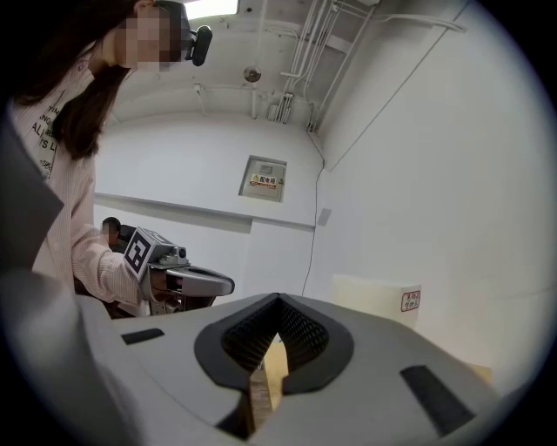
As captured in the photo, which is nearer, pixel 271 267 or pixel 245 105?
pixel 271 267

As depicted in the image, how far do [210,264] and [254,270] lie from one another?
0.481 meters

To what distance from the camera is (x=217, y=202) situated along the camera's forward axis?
4.258ft

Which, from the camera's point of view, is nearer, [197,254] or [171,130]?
[197,254]

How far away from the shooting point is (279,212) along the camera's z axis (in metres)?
1.366

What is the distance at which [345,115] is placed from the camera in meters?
1.136

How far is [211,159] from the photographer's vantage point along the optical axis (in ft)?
4.679

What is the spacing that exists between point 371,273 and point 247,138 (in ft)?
6.561

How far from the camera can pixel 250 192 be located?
1403 millimetres

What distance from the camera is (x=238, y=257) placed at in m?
1.308

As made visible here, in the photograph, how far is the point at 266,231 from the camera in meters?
1.331

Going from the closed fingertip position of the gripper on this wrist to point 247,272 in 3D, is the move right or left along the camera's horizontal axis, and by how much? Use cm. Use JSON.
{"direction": "left", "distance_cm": 29.8}

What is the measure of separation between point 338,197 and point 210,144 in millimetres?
1741

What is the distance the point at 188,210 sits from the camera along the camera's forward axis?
1.337 m

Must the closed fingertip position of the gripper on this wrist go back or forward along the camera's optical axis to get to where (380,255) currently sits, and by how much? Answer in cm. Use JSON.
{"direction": "forward", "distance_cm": 54.4}

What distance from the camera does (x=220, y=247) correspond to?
4.271 ft

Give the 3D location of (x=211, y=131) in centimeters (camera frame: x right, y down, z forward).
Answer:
(-98.8, -133.6, 154.6)

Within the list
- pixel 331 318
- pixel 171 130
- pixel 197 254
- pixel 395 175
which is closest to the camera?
pixel 331 318

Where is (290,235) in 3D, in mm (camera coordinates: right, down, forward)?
(113, 118, 1360)

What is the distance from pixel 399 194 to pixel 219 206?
1478 mm

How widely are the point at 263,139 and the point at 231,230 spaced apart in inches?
50.86

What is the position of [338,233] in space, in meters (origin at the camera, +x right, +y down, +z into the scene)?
(0.539, 0.079, 1.127)

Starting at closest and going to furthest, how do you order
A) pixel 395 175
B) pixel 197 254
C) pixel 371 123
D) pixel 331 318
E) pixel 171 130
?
pixel 331 318 → pixel 395 175 → pixel 371 123 → pixel 197 254 → pixel 171 130

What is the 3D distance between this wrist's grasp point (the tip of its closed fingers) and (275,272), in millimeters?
1211

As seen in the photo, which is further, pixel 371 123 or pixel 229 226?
pixel 229 226

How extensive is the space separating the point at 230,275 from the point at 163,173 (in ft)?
4.958

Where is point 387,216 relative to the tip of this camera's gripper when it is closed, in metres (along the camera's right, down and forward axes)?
(0.642, -0.099, 0.537)
